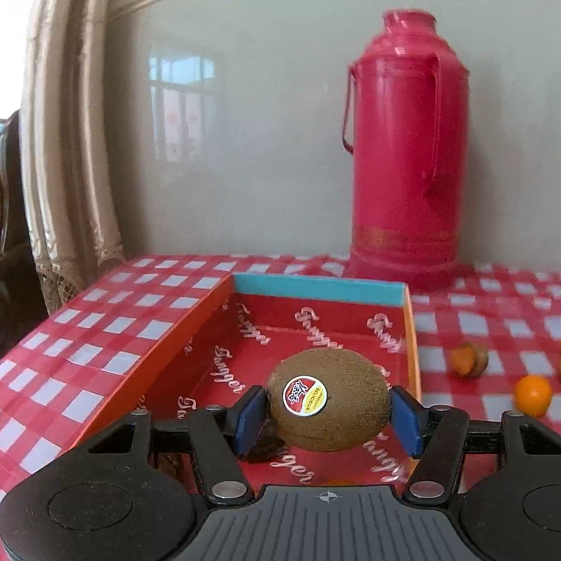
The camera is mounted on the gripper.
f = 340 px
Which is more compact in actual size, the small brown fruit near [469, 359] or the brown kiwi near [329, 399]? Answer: the small brown fruit
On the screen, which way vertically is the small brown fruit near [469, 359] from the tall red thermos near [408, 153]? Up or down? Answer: down
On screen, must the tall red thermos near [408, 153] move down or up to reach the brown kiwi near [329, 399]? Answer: down
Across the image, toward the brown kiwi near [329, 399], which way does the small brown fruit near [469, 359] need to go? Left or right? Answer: left
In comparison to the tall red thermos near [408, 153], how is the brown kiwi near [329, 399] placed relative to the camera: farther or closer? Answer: closer
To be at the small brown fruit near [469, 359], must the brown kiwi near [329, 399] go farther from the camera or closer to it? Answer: farther
